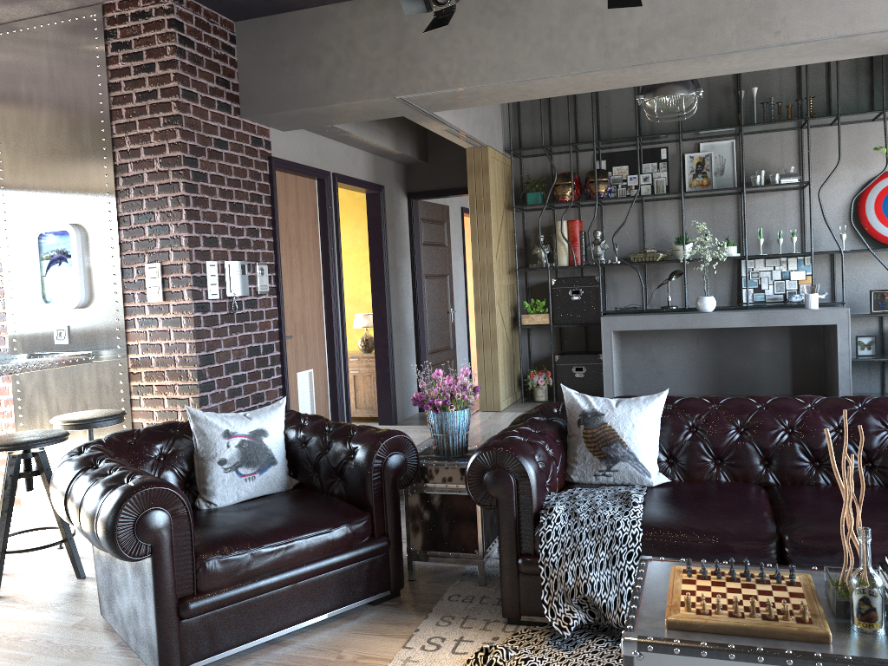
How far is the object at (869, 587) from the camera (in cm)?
211.3
